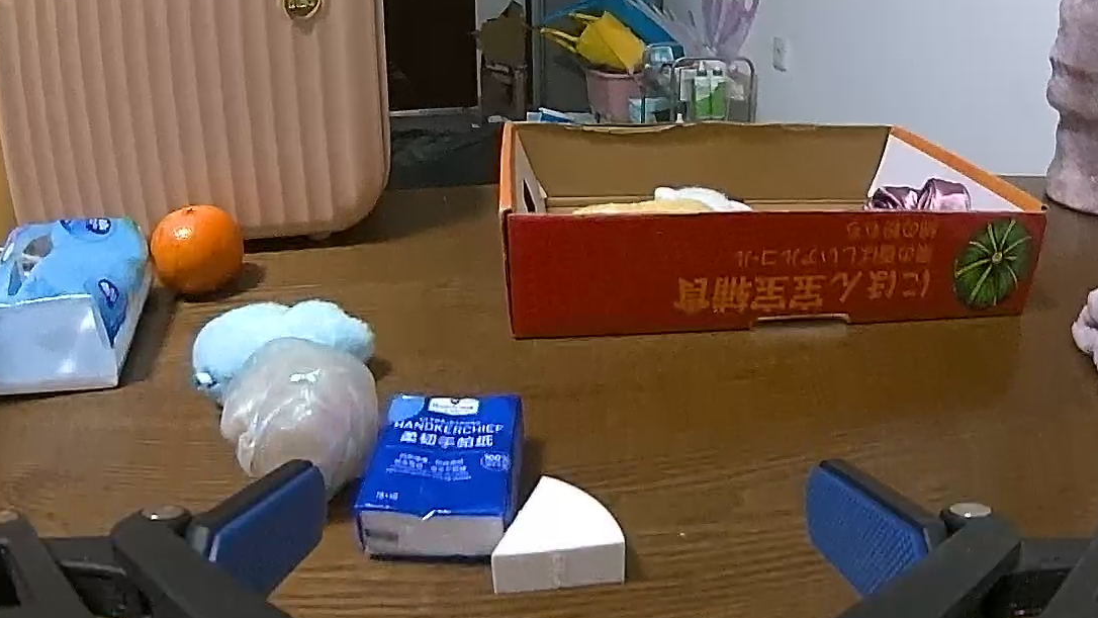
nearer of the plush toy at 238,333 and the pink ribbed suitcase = The plush toy.
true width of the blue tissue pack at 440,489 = 5 centimeters.
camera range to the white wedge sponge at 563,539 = 23 centimeters.
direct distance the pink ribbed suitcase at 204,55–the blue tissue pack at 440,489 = 36 centimeters.
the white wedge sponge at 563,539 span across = 4 centimeters.
